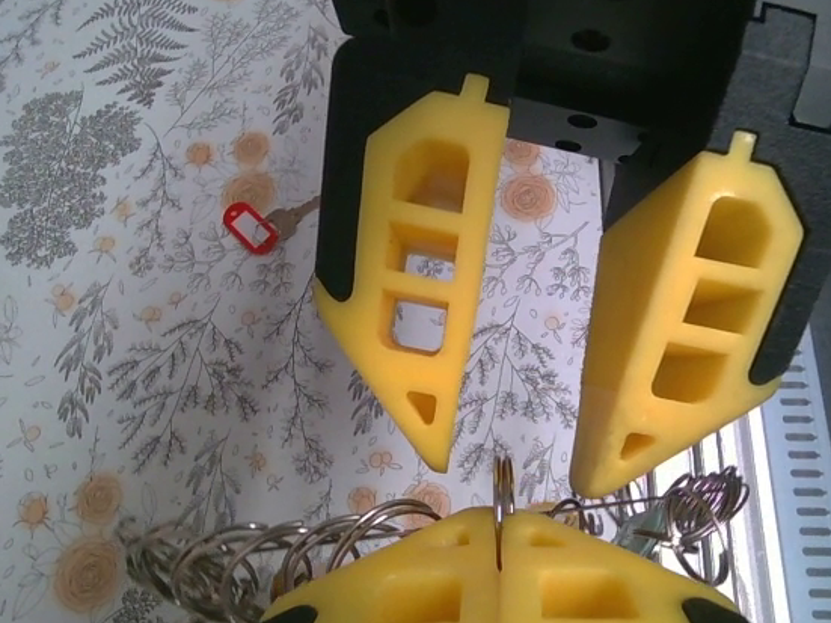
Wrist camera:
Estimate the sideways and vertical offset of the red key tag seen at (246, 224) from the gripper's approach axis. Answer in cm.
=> The gripper should go 17.4 cm left and 4.6 cm down.
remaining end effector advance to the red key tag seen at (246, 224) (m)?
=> Approx. 0.333 m.
